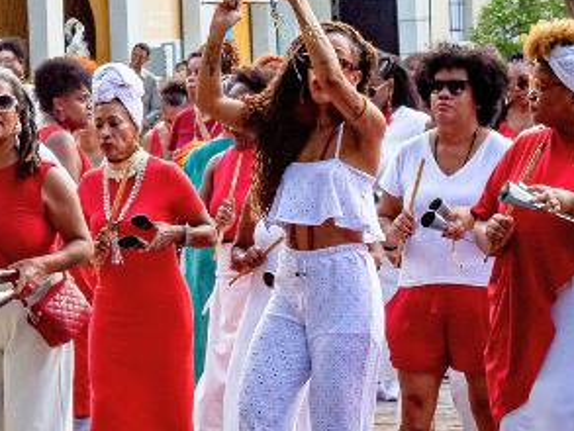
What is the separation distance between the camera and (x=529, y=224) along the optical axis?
7547mm

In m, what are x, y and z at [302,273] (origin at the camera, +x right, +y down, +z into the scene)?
(0.05, 0.17, 7.71)

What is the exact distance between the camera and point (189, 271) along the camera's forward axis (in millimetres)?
10941

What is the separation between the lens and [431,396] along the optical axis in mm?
8451

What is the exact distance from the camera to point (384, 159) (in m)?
9.91

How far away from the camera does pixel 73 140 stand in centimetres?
989

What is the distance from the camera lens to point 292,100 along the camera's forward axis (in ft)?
25.5

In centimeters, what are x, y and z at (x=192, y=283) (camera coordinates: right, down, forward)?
(-40, 28, 1090)

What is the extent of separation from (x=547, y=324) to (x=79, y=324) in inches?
62.4

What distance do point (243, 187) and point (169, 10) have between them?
27143mm

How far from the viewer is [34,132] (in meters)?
8.42

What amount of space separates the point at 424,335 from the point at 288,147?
3.48ft

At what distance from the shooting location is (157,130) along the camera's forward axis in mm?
13422

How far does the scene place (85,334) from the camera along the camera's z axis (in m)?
9.64

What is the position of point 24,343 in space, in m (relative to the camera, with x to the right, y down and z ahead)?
(-0.83, 0.40, 8.14)
